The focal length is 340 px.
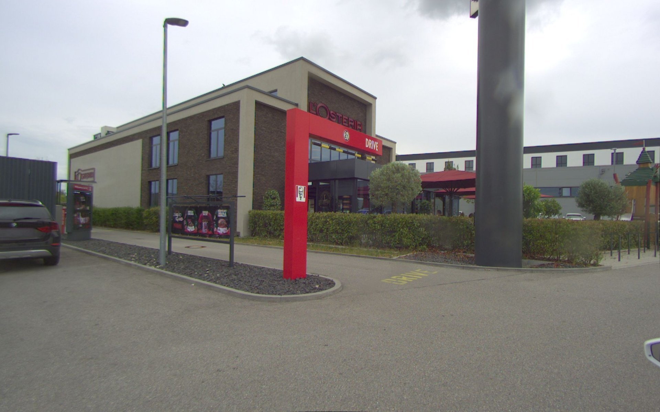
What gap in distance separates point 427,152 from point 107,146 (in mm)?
63533

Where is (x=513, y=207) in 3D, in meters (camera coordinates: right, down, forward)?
(4.85, -0.04, 9.08)

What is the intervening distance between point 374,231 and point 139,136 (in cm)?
1970

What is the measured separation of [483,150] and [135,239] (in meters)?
13.7

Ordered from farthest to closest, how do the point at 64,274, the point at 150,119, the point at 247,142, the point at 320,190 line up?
the point at 150,119, the point at 320,190, the point at 247,142, the point at 64,274

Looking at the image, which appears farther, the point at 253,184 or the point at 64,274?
the point at 253,184

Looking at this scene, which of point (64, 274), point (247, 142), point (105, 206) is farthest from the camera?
point (105, 206)

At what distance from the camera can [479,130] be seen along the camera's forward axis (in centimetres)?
948

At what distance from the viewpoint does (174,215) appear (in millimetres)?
10008

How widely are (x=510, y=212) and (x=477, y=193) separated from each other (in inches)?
38.1

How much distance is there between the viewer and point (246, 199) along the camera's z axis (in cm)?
1638

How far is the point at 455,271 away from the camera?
301 inches

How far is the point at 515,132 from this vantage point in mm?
9166

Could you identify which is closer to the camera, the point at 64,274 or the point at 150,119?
the point at 64,274

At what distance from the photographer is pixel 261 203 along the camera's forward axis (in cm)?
1674

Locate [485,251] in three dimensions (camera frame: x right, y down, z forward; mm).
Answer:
(4186, 1135, 9243)

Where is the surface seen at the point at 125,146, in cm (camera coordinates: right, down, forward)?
(-1534, -443, 2507)

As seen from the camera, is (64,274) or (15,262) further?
(15,262)

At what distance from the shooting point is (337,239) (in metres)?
12.7

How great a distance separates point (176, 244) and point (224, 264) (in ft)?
18.6

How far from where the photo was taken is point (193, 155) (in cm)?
1892

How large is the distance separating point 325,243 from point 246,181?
19.8 feet

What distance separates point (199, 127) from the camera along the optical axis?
1868 centimetres
